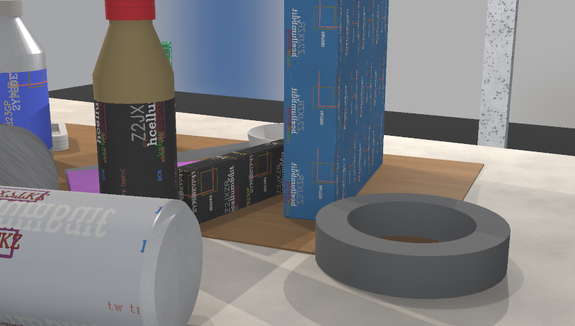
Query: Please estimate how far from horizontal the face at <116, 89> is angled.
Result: 90 deg
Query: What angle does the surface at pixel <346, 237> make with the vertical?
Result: 90 deg
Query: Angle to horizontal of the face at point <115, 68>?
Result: 68 deg
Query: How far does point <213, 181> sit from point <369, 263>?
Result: 15.3 centimetres
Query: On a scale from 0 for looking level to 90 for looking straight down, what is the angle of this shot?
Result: 14 deg
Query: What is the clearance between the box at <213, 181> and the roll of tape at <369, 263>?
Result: 8.6 centimetres
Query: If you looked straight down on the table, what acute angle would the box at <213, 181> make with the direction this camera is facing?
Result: 38 deg
